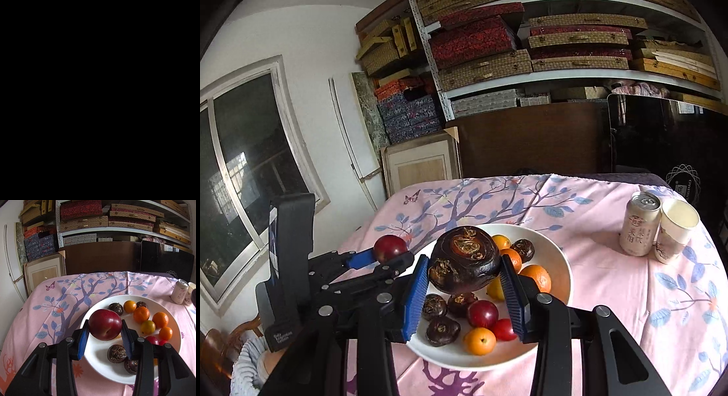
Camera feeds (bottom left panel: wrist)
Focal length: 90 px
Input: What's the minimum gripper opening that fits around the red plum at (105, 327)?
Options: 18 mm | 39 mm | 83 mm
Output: 39 mm
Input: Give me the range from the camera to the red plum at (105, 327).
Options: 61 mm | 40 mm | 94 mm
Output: 94 mm
